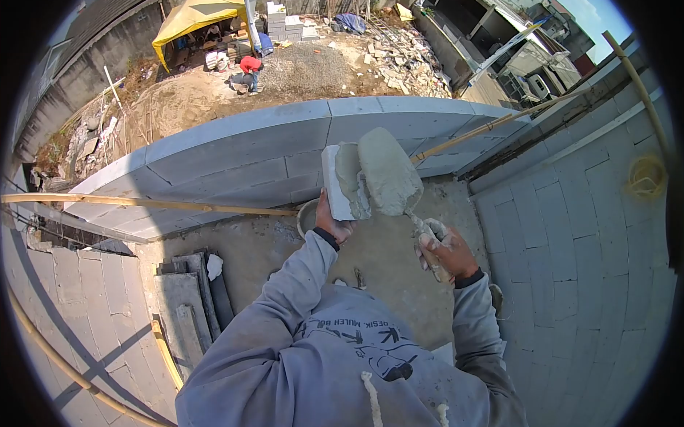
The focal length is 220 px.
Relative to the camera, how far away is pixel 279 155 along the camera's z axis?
29.85 inches

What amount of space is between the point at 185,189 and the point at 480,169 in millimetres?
1946

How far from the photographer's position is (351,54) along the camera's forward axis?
7.634 m

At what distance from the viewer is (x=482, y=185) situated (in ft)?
5.037

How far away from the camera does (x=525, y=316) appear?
3.651 ft

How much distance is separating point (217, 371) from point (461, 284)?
39.2 cm

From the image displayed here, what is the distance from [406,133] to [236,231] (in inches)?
43.67

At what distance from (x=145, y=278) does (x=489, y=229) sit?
103.83 inches

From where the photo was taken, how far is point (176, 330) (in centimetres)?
84.5

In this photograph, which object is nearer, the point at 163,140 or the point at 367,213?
the point at 367,213

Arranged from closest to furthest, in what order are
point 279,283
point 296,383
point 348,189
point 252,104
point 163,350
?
1. point 296,383
2. point 279,283
3. point 348,189
4. point 163,350
5. point 252,104

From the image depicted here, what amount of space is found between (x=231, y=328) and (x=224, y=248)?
3.900 ft

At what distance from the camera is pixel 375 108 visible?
0.644 m

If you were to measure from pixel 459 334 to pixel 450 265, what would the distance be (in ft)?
0.483

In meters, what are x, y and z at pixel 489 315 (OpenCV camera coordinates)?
(0.267, 0.184, 0.308)

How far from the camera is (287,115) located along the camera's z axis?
0.588 meters

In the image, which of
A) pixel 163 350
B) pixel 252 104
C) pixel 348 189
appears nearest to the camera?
pixel 348 189

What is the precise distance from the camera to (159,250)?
1.135 meters

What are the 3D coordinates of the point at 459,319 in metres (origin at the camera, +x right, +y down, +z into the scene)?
(0.219, 0.197, 0.342)

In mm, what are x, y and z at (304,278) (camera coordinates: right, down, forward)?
(-67, 117, 389)

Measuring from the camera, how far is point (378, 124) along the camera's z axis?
72.8 centimetres

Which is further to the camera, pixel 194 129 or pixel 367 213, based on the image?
pixel 194 129

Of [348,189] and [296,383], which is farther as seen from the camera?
[348,189]
